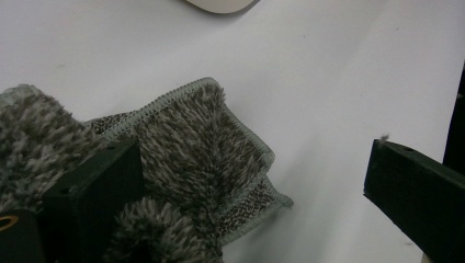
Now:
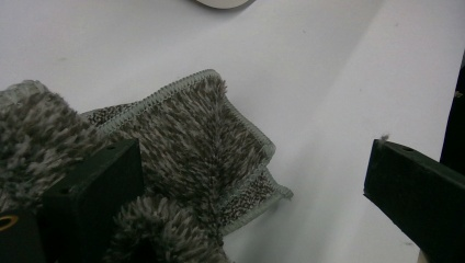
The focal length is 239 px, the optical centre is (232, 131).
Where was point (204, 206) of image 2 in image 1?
[202, 216]
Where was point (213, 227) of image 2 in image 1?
[211, 237]
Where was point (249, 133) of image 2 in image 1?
[248, 140]
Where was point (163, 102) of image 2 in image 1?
[161, 111]
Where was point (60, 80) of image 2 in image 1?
[59, 88]
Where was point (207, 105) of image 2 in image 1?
[205, 114]
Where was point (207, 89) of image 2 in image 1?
[205, 97]
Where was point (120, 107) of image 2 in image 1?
[118, 117]
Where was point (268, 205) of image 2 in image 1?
[267, 214]
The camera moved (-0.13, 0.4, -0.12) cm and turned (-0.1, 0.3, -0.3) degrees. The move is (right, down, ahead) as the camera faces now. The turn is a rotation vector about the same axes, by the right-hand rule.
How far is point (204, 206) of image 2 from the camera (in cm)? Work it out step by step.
Same point in image 1: (202, 216)
Lens distortion: small
With the camera's turn undone = (202, 216) rotated by (0.1, -0.3, 0.3) degrees = (200, 215)
Disparity in y = 215 − 206 = 9 px, too small to triangulate
Depth ≈ 10.1 cm
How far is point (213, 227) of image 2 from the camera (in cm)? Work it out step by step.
Same point in image 1: (211, 237)
Lens distortion: small
With the camera's turn undone = (211, 237) rotated by (0.1, -0.3, 0.3) degrees = (209, 236)
Disparity in y = 236 − 227 = 9 px, too small to triangulate
Depth ≈ 9.8 cm
